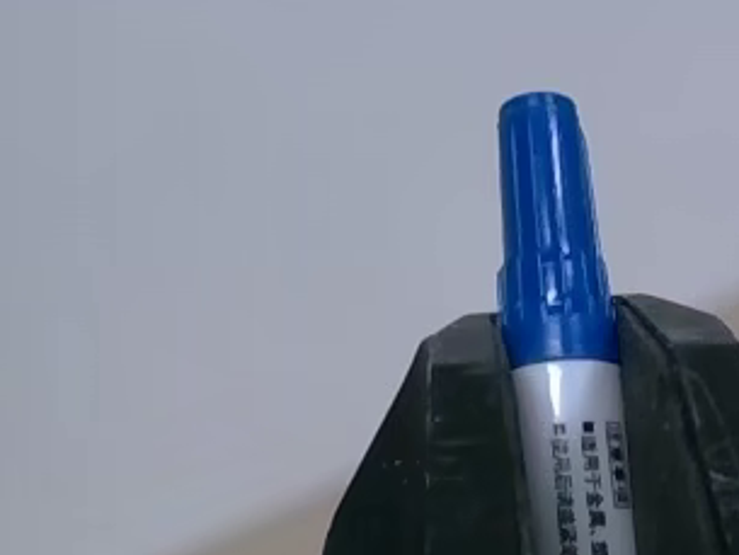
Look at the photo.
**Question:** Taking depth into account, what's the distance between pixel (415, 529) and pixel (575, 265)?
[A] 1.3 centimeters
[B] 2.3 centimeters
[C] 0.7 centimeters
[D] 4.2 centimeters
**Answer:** D

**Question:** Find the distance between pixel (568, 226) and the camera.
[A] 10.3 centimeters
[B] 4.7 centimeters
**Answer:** A

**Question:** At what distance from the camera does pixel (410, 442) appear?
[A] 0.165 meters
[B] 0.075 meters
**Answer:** B

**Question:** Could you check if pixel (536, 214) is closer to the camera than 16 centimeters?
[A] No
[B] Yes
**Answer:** B

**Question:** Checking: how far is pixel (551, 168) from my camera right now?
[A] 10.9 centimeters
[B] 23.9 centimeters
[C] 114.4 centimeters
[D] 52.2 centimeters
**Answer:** A

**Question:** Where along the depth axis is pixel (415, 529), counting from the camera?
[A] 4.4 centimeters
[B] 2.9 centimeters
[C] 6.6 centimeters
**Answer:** C

